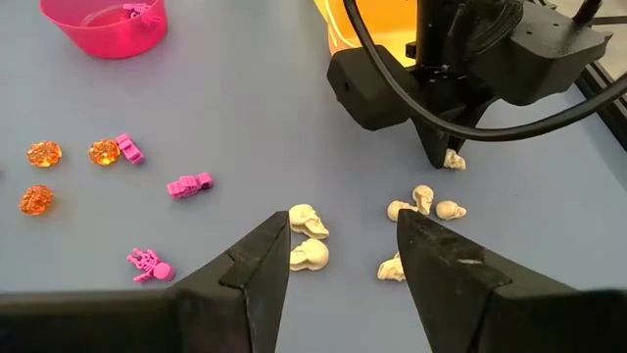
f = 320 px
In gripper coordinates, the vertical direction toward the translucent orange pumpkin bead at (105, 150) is down.
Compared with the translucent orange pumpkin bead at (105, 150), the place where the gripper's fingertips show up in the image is lower.
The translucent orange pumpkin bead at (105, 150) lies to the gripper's left.
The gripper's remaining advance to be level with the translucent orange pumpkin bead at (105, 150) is 16.7 cm.
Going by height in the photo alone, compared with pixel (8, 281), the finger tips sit higher.
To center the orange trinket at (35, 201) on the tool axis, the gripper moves 22.4 cm left and 4.9 cm down.
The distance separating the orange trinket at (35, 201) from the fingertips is 26.1 cm.
